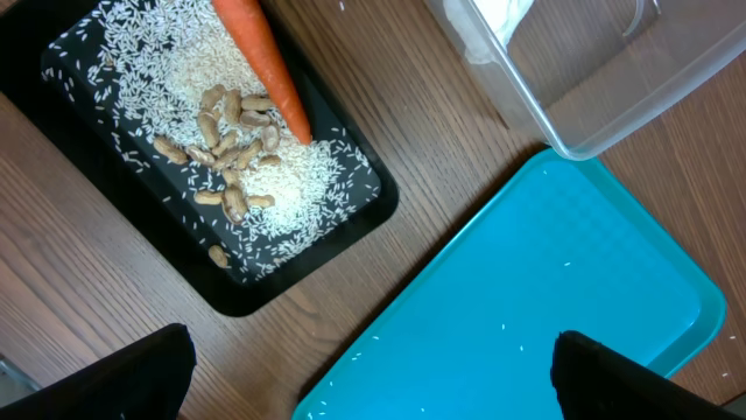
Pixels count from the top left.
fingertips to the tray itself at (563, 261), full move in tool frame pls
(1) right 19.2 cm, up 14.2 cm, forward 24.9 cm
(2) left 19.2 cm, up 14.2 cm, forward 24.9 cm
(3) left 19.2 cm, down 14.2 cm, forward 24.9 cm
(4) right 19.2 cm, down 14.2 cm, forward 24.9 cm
4

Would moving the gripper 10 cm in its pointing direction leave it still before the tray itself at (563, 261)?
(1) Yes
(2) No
1

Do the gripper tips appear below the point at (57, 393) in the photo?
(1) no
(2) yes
1

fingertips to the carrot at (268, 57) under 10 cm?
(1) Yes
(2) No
2

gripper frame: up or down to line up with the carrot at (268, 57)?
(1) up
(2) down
1

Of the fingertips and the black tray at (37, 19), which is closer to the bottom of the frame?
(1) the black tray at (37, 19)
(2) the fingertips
2

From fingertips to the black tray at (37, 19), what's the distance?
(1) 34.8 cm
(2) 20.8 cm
1

